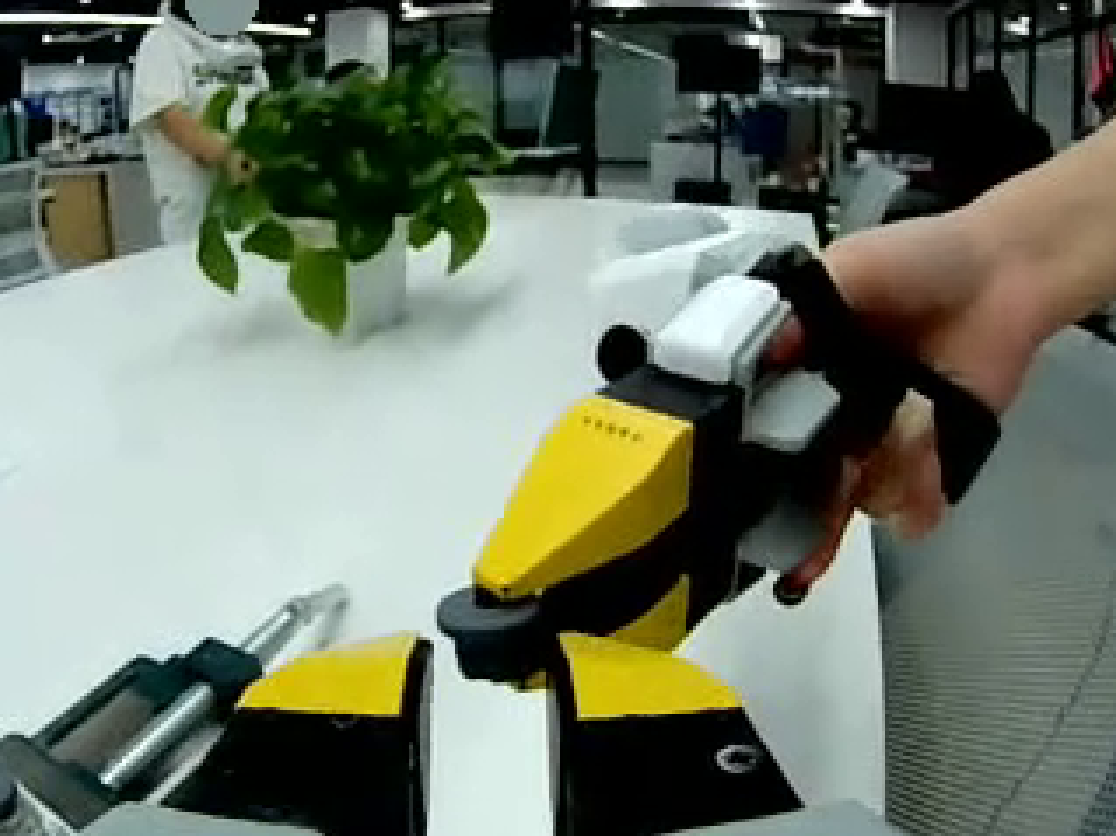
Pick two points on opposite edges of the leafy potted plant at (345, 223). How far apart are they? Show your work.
Physical size ≈ 28.4 cm
Endpoints: (314, 319), (398, 66)
Apparent size = √((398 - 314)² + (319 - 66)²) = 267 px
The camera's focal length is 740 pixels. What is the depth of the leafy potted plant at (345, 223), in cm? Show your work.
Distance = focal length × physical size / apparent size = 740 × 28.4 / 267 = 78.7 cm
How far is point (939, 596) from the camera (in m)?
0.303
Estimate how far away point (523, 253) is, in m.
1.252
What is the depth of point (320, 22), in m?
5.629
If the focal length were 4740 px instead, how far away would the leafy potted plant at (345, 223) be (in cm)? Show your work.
Distance = focal length × physical size / apparent size = 4740 × 28.4 / 267 = 504.2 cm
